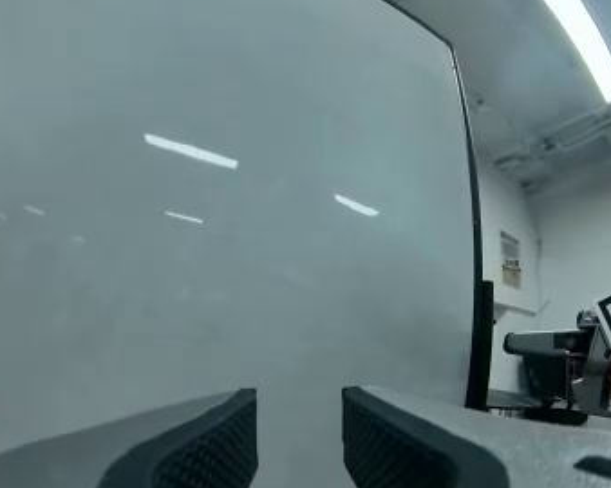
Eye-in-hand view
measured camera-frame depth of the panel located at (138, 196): 211 mm.
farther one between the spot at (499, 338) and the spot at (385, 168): The spot at (499, 338).
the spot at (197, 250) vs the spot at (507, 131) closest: The spot at (197, 250).
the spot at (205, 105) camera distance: 254 mm.
